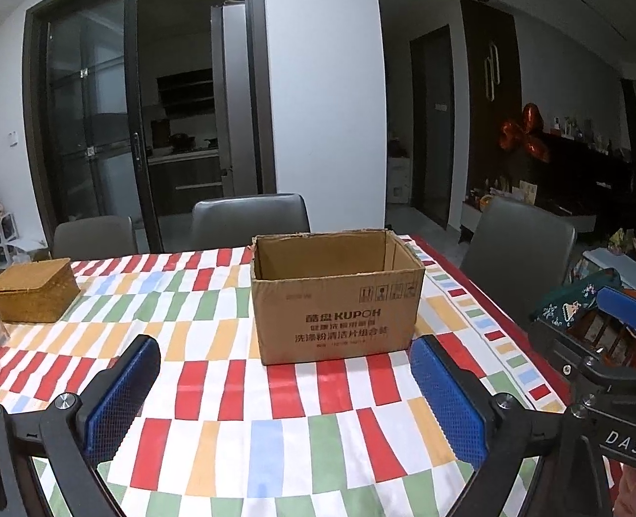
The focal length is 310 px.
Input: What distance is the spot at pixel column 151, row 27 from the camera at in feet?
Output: 7.8 ft
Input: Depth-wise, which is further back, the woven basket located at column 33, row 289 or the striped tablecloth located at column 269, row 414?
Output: The woven basket
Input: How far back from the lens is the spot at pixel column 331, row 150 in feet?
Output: 4.9 ft
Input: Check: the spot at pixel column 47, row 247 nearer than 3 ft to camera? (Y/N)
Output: N
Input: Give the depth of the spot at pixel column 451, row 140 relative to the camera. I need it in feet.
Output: 8.8 ft
